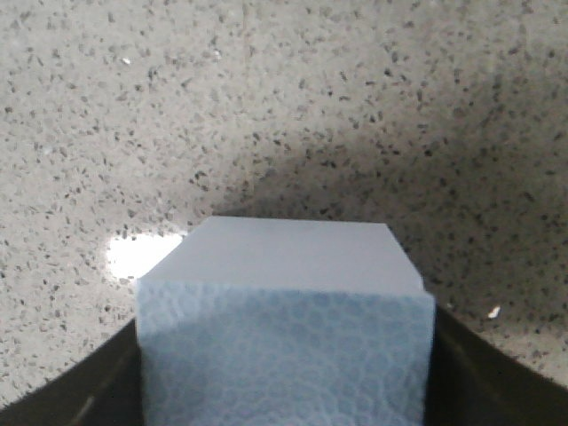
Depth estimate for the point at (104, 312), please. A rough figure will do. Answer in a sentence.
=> I'd estimate 0.16 meters.
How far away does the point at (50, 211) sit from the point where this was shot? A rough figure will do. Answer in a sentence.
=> That's 0.16 meters.
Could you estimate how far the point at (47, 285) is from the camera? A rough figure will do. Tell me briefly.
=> Depth: 0.16 meters.
